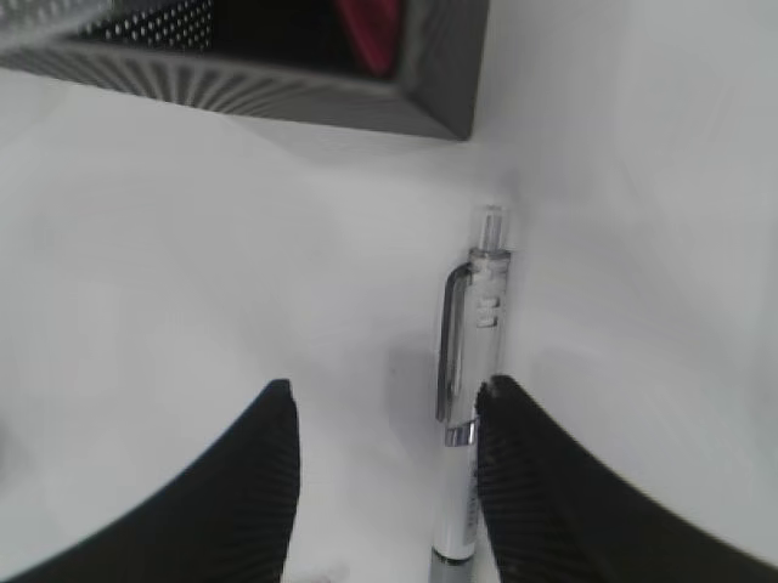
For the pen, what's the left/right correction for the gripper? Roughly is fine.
right by 24 mm
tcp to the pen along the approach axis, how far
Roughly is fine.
36 mm
